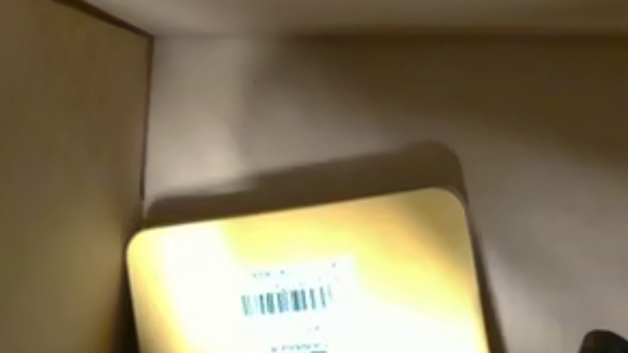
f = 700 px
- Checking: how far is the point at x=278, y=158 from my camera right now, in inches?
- 6.7 in.
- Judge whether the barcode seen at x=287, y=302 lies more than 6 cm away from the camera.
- Yes.
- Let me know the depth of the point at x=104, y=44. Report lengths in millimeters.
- 152 mm.
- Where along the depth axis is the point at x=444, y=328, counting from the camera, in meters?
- 0.151 m.
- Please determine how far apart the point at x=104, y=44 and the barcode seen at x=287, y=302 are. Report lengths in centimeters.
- 7.0 cm.
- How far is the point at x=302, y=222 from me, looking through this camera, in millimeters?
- 156 mm.
